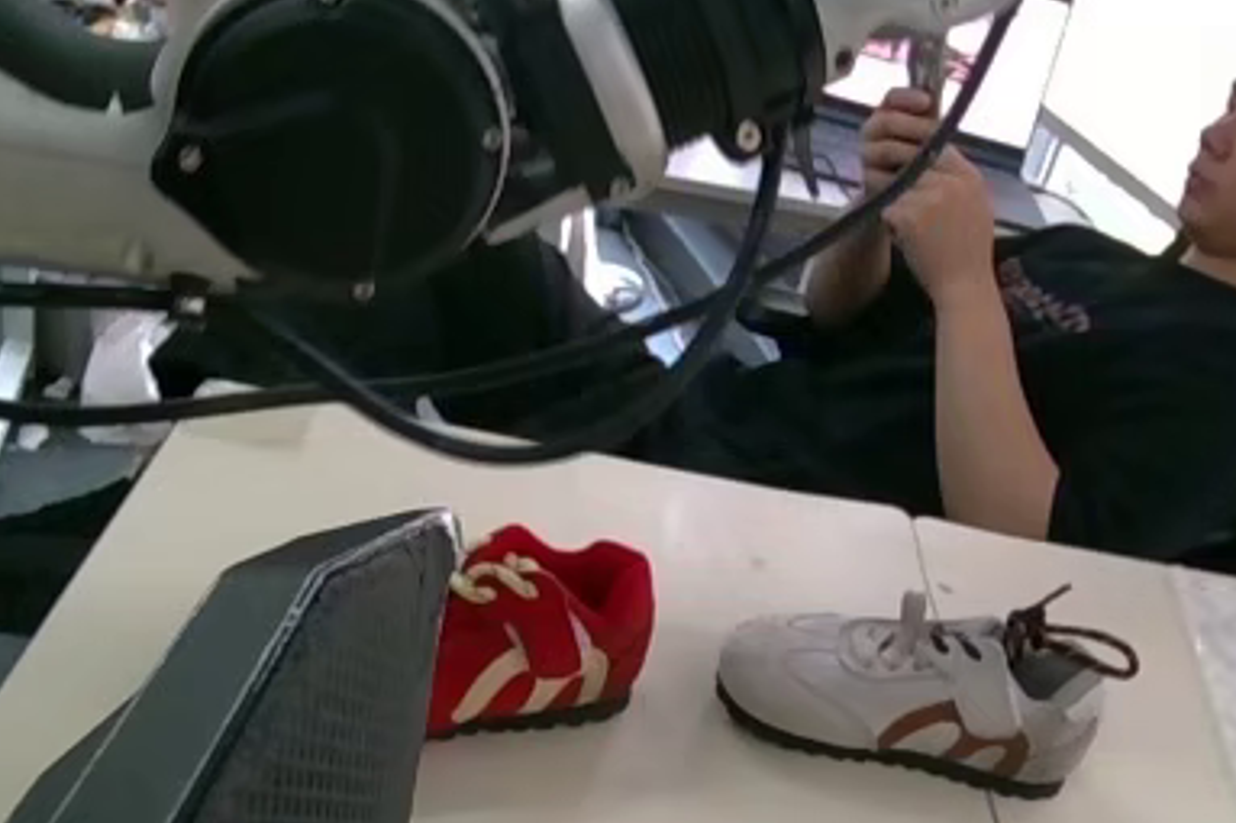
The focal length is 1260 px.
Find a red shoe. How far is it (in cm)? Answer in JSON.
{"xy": [547, 627], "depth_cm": 48.7}
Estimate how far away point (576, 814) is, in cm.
48.3
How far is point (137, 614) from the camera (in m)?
0.508
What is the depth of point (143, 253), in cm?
27.7
